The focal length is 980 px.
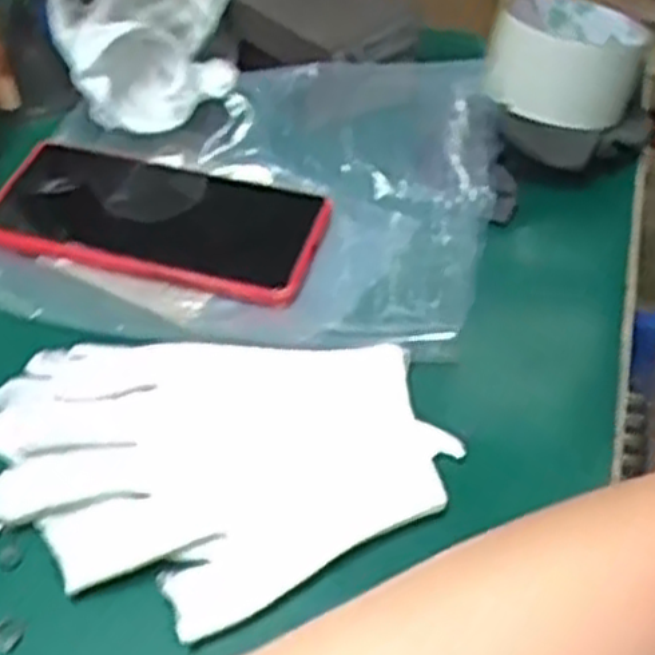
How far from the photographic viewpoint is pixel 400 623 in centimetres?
30.7

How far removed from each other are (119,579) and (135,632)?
0.022 metres

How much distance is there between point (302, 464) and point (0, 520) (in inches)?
4.67

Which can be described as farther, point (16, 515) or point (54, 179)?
point (54, 179)

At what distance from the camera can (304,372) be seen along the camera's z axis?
0.411m

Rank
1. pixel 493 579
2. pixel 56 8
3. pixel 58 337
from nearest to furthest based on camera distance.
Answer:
pixel 493 579 → pixel 58 337 → pixel 56 8

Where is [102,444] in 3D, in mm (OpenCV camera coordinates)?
(-91, 47, 394)

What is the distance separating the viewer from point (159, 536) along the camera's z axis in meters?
0.368

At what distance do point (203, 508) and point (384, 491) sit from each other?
7.0cm

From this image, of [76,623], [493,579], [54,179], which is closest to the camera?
[493,579]

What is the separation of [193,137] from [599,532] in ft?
1.077

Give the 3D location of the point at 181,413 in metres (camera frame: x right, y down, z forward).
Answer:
(-0.059, 0.035, 0.398)

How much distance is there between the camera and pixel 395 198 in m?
0.509

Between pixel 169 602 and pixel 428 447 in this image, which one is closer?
pixel 169 602

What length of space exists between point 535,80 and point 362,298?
0.150 metres

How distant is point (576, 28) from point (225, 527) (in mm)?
362

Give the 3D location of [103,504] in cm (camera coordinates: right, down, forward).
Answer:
(-8.6, 6.8, 37.7)

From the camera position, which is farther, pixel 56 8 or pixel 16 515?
pixel 56 8

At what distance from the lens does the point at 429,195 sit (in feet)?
1.670

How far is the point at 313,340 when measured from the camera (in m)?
0.432

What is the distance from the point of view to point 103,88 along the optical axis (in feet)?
1.638

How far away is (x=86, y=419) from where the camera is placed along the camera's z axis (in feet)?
1.320

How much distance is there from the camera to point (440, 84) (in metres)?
0.503
